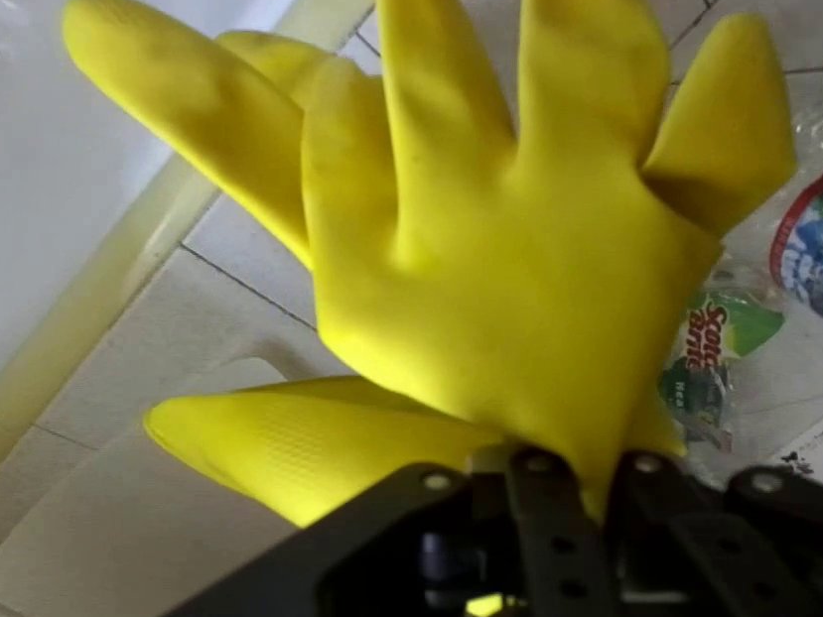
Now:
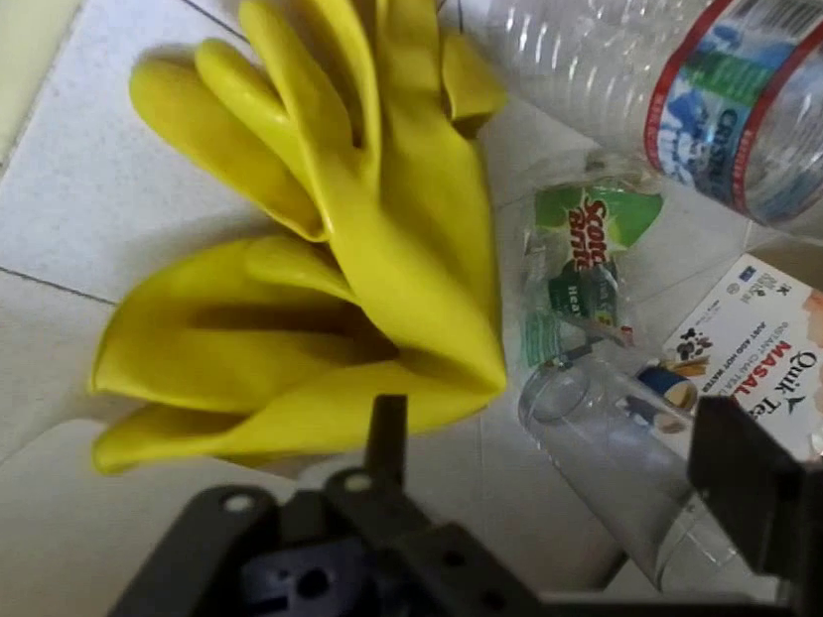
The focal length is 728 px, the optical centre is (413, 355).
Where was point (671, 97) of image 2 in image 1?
[800, 222]
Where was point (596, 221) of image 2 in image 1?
[715, 326]
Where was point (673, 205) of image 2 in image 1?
[795, 327]
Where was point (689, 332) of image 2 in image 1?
[791, 455]
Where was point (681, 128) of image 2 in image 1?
[805, 250]
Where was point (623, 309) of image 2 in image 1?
[728, 415]
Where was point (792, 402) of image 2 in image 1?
out of view
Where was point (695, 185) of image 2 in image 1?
[810, 303]
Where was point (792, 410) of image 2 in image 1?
out of view
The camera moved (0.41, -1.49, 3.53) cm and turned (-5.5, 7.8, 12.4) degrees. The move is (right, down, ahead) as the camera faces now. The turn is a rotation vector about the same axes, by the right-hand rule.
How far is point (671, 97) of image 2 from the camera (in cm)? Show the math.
Same point in image 1: (800, 222)
Lens distortion: small
Corrected for the turn = (800, 222) rotated by (5.5, -7.8, -12.4) degrees = (647, 91)
Parallax in x = 647 − 671 = -24 px
Pixels from centre = 647 − 413 = 234 px
Depth = (focal length × move right − pixels from centre × move ahead) ÷ parallax = (728 × 0.41 − 234 × 3.53) ÷ (-24) = (298.48 − 826.02) ÷ (-24) = -527.54 ÷ (-24) = 22.0 cm
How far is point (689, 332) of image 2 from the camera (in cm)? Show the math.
Same point in image 1: (791, 455)
Lens distortion: small
Corrected for the turn = (791, 455) rotated by (5.5, -7.8, -12.4) degrees = (677, 313)
Parallax in y = 313 − 332 = -19 px
Pixels from centre = 313 − 355 = -42 px
Depth = (focal length × move down − pixels from centre × move ahead) ÷ parallax = (728 × (-1.49) − (-42) × 3.53) ÷ (-19) = (-1084.72 − (-148.26)) ÷ (-19) = -936.46 ÷ (-19) = 49.3 cm
